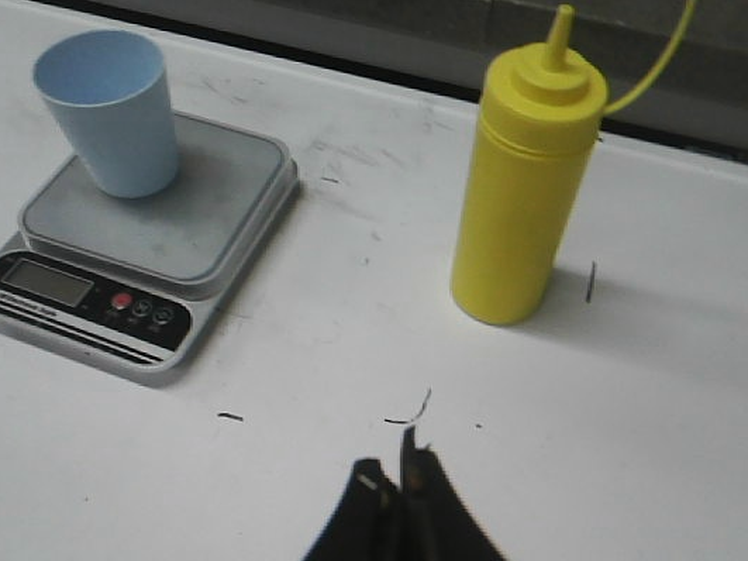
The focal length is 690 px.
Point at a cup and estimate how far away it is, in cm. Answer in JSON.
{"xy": [99, 78], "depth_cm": 44.3}
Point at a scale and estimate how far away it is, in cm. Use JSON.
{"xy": [111, 282], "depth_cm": 43.9}
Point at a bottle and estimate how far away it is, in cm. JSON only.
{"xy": [544, 102], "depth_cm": 33.8}
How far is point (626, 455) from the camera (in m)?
0.412
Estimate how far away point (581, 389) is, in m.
0.438
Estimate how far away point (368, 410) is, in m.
0.420
